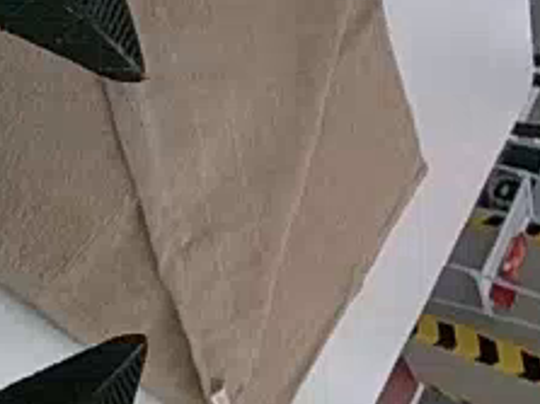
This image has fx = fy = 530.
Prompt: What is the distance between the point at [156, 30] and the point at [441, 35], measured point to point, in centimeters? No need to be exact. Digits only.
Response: 36

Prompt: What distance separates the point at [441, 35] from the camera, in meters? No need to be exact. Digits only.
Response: 0.54

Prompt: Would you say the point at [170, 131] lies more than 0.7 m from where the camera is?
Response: No.

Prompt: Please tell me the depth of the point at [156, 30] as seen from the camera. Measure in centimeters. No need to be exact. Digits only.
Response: 27

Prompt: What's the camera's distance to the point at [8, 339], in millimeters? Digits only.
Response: 264

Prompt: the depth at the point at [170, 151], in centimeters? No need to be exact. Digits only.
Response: 29

